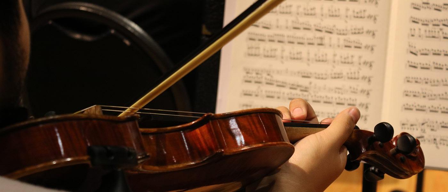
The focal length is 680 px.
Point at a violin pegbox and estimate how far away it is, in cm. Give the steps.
Location: (385, 152)
Endpoints: (345, 142), (424, 161)
Size in pixels = √((424 - 345)² + (161 - 142)²) = 81 px
Real size ≈ 8.7 cm
Distance = focal length × real size / size in pixels = 680 × 8.7 / 81 = 73.0 cm
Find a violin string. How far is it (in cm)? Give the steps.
Location: (187, 112)
Endpoints: (99, 105), (329, 123)
Size in pixels = √((329 - 99)² + (123 - 105)²) = 231 px
Real size ≈ 23.4 cm
Distance = focal length × real size / size in pixels = 680 × 23.4 / 231 = 68.9 cm
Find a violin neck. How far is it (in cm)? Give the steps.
Location: (302, 130)
Endpoints: (286, 132), (328, 126)
Size in pixels = √((328 - 286)² + (132 - 126)²) = 42 px
Real size ≈ 4.4 cm
Distance = focal length × real size / size in pixels = 680 × 4.4 / 42 = 71.2 cm
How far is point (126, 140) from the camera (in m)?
0.56
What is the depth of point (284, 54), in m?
1.08
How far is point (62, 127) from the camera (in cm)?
54.2
